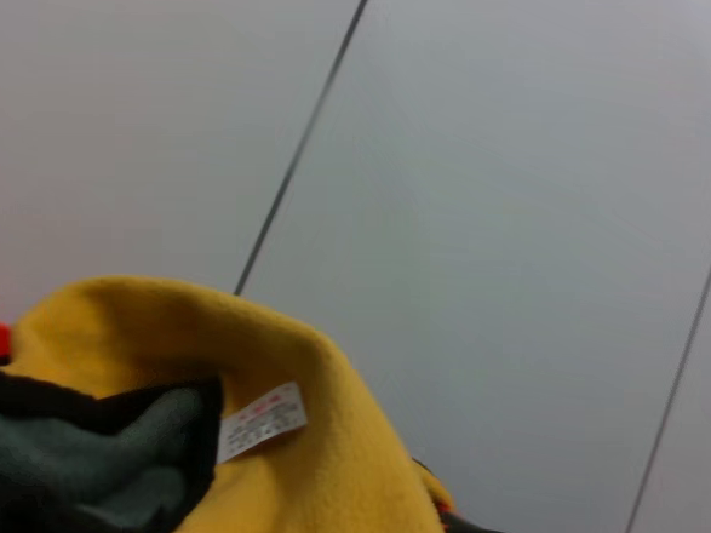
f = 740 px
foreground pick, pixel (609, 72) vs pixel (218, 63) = Pixel (218, 63).
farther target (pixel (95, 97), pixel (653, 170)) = Pixel (653, 170).
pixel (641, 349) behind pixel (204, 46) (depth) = 16 centimeters.
